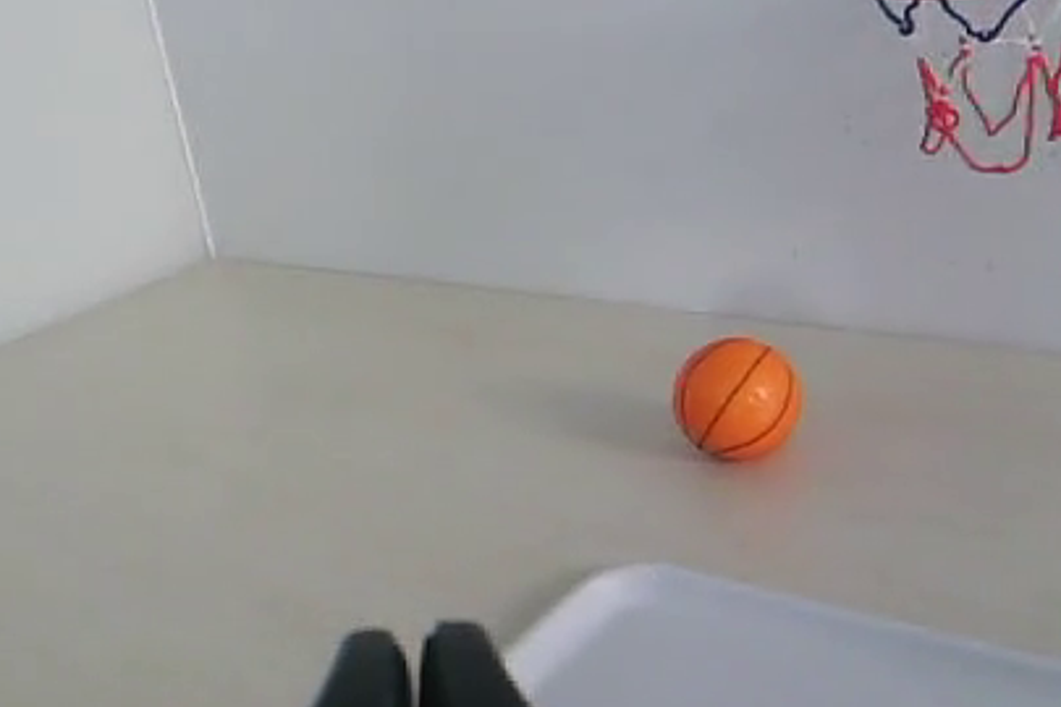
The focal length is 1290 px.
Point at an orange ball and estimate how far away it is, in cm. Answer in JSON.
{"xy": [734, 396], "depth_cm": 59.4}
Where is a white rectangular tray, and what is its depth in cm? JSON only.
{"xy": [677, 600], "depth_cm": 53.2}
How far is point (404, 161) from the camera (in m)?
0.984
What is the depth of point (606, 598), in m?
0.539
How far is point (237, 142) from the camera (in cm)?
112.6
